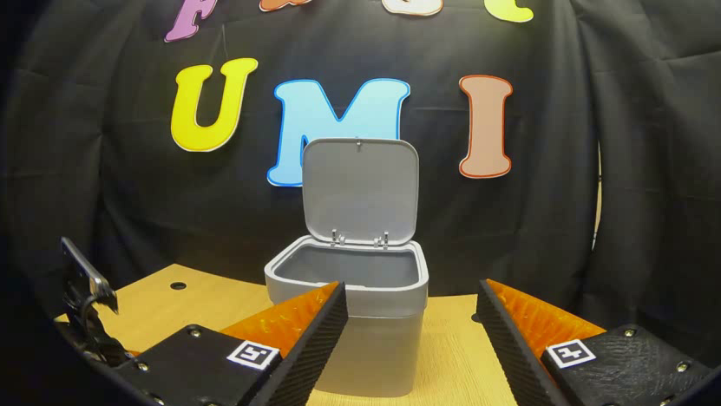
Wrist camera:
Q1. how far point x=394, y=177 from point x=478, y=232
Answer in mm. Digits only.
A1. 393

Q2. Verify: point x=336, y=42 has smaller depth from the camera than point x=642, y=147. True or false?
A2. false

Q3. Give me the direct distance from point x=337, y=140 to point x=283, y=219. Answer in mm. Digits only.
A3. 376

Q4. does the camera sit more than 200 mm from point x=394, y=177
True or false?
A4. true

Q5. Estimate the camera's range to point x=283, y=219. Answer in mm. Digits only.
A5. 714

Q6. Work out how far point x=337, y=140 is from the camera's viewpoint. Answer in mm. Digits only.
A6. 419

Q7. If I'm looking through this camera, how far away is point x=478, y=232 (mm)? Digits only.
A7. 687

